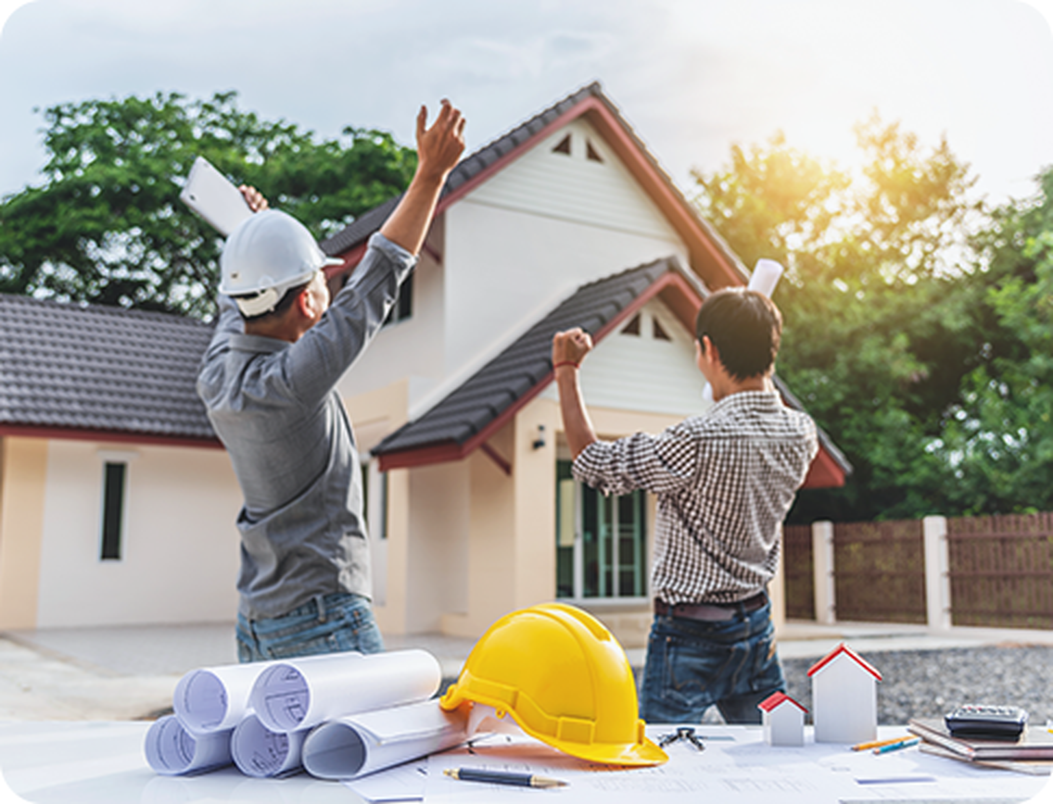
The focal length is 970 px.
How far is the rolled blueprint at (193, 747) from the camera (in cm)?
152.9
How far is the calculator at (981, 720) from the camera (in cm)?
176.3
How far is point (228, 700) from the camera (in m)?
1.526
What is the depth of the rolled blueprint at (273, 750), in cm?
151.0
